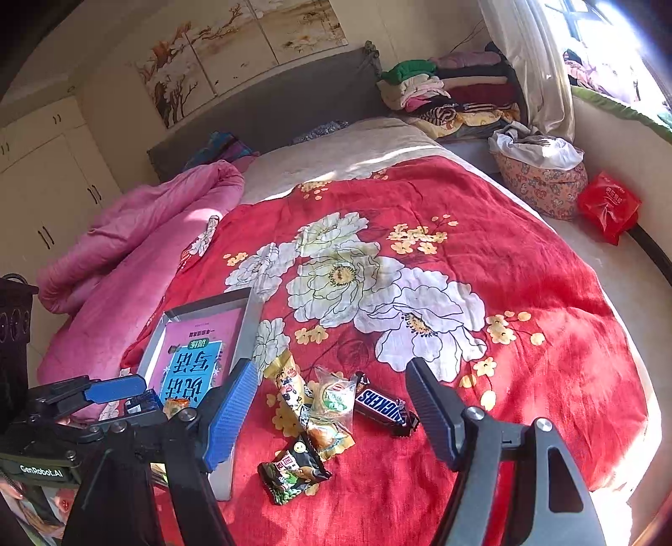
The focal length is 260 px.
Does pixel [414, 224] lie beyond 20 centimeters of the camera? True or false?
True
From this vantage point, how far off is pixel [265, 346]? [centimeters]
33.1 centimeters
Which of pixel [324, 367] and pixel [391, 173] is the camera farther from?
Pixel [391, 173]
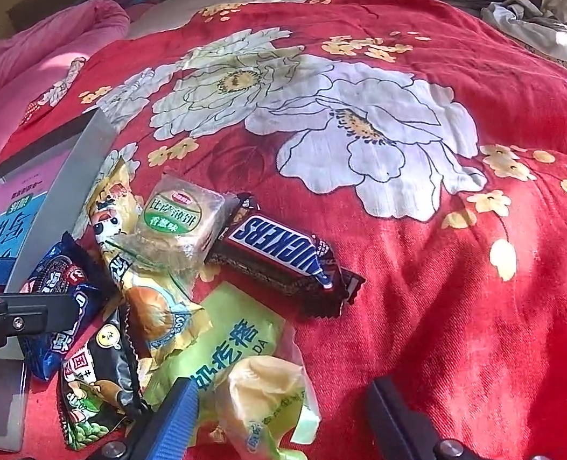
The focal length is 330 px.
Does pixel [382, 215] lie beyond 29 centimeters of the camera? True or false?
False
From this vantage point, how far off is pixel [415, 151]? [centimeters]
17.4 centimeters
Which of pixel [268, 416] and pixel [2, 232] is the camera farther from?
Pixel [2, 232]
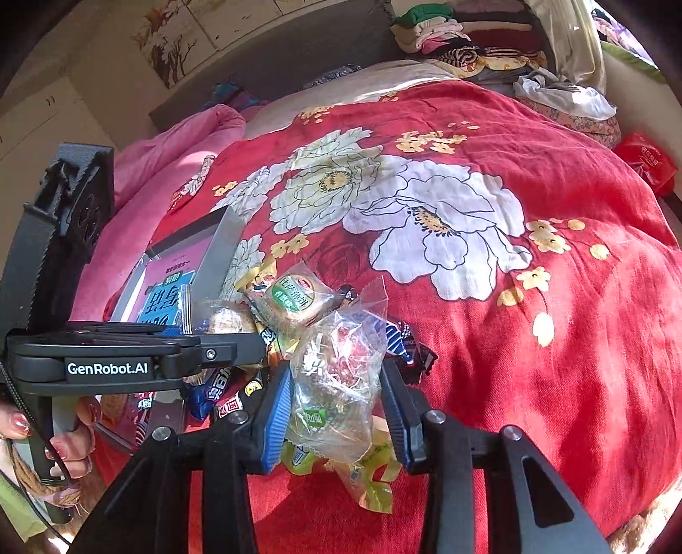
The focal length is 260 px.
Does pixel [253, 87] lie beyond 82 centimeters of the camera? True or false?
True
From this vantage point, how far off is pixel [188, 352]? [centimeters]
10.0 centimeters
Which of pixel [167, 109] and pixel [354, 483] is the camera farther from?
Pixel [167, 109]
